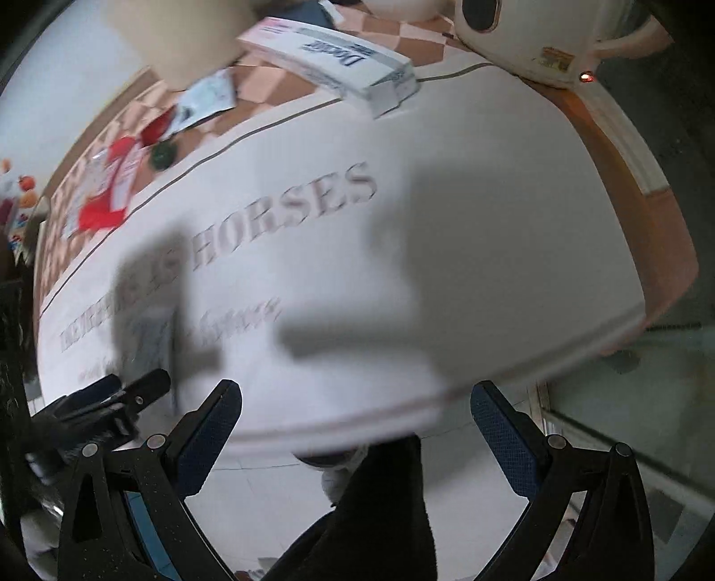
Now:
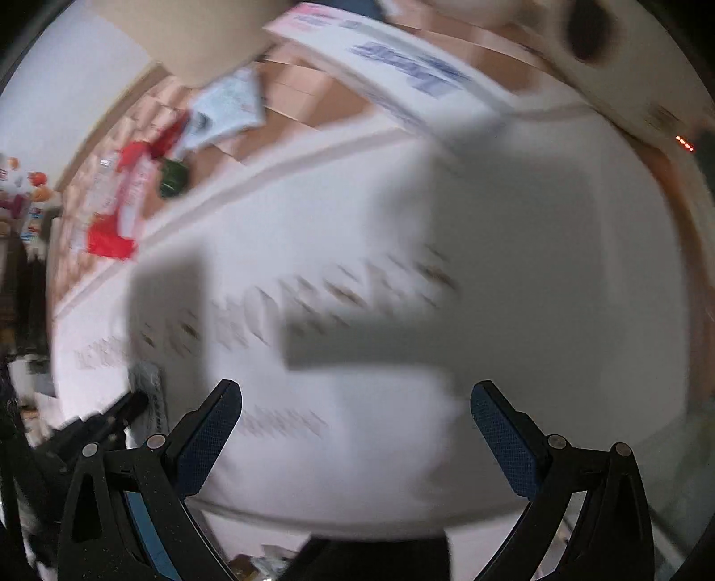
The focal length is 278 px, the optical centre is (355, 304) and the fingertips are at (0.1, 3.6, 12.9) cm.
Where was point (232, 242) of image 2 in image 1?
[211, 190]
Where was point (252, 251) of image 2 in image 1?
[226, 193]
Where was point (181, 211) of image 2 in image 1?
[168, 179]
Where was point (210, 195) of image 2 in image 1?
[193, 163]
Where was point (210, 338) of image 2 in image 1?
[189, 269]
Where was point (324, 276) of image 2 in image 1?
[280, 198]
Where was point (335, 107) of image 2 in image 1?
[292, 92]
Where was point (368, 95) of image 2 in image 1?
[311, 77]
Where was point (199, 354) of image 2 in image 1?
[179, 282]
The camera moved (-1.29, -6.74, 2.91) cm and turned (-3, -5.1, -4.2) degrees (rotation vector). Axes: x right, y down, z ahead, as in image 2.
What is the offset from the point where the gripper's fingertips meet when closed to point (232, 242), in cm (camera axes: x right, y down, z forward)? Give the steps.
Same point in image 1: (211, 190)
Lens distortion: too large to triangulate
Estimated depth ≈ 15.8 cm
Right of the camera ≈ -7.7 cm
Down from the camera ≈ -3.9 cm
From the fingertips = (right, down, depth) − fingertips = (-7.7, -3.9, 15.8) − (0.1, 3.6, 12.9) = (-7.8, -7.5, 2.9) cm
Would closing now pinch that exact spot? no
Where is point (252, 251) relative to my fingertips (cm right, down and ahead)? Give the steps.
Same point in image 1: (226, 193)
Lens distortion: too large to triangulate
Estimated depth ≈ 15.3 cm
Right of the camera ≈ -6.0 cm
Down from the camera ≈ -3.1 cm
From the fingertips = (right, down, depth) − fingertips = (-6.0, -3.1, 15.3) − (0.1, 3.6, 12.9) = (-6.1, -6.7, 2.4) cm
Would closing now pinch that exact spot? no
